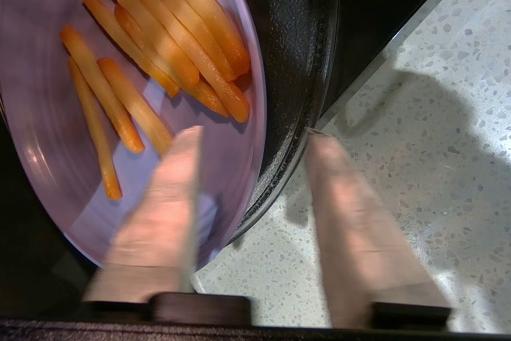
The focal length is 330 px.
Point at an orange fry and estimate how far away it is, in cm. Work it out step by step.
Location: (79, 50)
Edge pixels: (65, 26), (140, 152)
Size in the image = √((140 − 65)² + (152 − 26)²) = 147 px
Real size ≈ 7.4 cm
Distance = focal length × real size ÷ size in the image = 330 × 7.4 ÷ 147 = 16.6 cm
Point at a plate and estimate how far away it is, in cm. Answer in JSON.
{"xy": [38, 6], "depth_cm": 15.8}
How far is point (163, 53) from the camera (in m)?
0.132
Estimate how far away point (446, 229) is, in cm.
16.7
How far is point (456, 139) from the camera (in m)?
0.154
